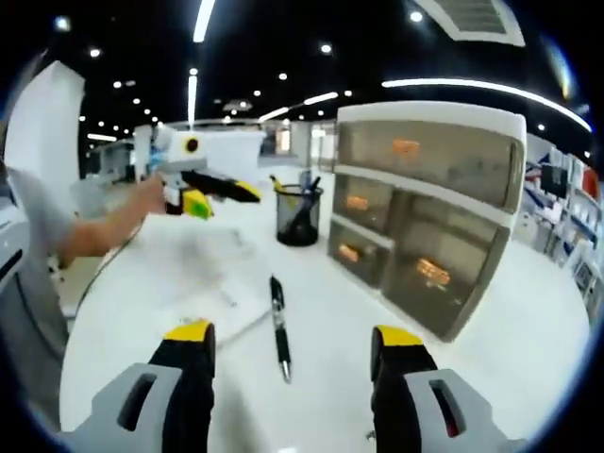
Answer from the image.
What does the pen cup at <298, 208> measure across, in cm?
About 7.5 cm, judging by the image.
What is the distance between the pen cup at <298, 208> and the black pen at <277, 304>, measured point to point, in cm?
Somewhere around 17.2 cm.
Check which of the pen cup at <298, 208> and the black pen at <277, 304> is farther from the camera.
The pen cup is farther.
